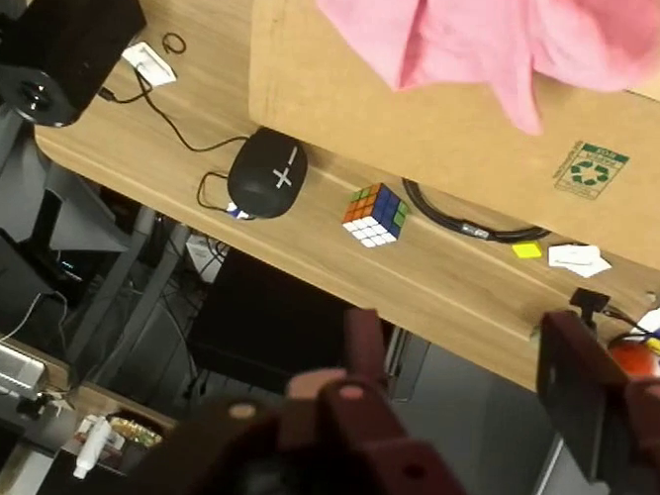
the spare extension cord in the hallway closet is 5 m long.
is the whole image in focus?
no, the gripper parts close to the camera are blurry while the desk is fairly clear.

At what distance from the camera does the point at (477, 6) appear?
36.0 centimeters

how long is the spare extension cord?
5 m

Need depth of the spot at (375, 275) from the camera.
120.6 centimeters

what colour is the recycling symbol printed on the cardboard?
green

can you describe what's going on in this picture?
it's a tilted view down onto a wooden desk with a cardboard box, some pink cloth, a puzzle cube, a dark rounded gadget and a few cables on it. below the desk edge there's a cluttered floor area with dark and grey things. dark reddish gripper parts show up blurry at the bottom.

